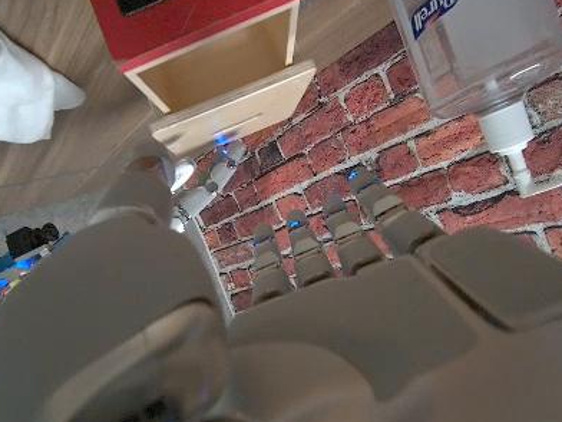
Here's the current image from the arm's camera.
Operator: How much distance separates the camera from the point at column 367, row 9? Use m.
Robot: Close to 0.484 m.
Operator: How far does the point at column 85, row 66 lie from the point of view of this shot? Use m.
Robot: The point at column 85, row 66 sits about 0.326 m away.
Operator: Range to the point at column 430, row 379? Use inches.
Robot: The point at column 430, row 379 sits about 2.1 in away.
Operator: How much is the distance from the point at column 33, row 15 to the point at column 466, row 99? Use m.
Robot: About 0.338 m apart.
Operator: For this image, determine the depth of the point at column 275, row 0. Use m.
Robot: 0.182 m or so.
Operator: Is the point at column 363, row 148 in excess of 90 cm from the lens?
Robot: No
